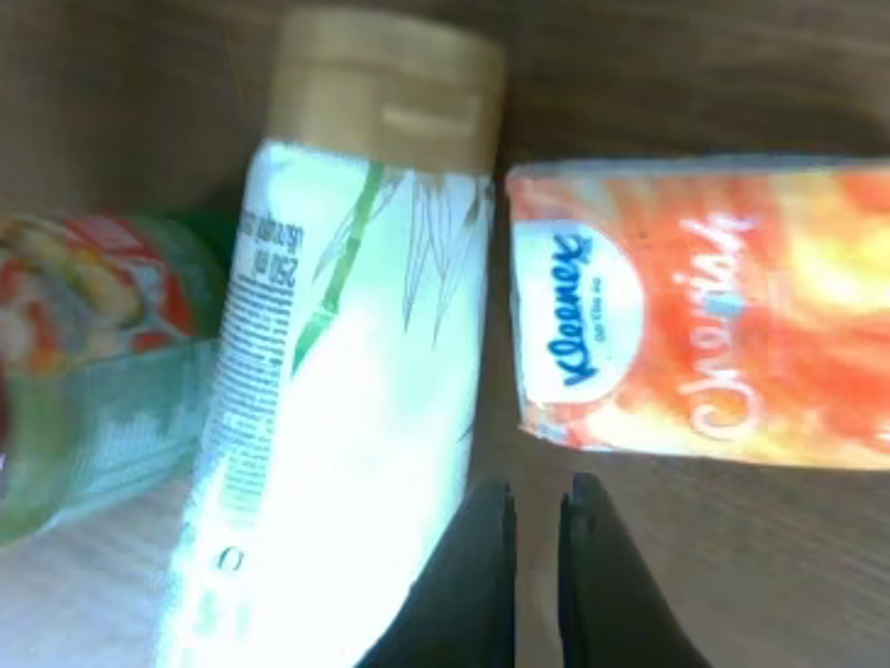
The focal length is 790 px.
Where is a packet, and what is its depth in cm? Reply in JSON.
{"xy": [725, 318], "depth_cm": 13.5}
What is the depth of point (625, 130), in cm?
17.1
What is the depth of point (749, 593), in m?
0.165
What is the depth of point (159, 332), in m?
0.158
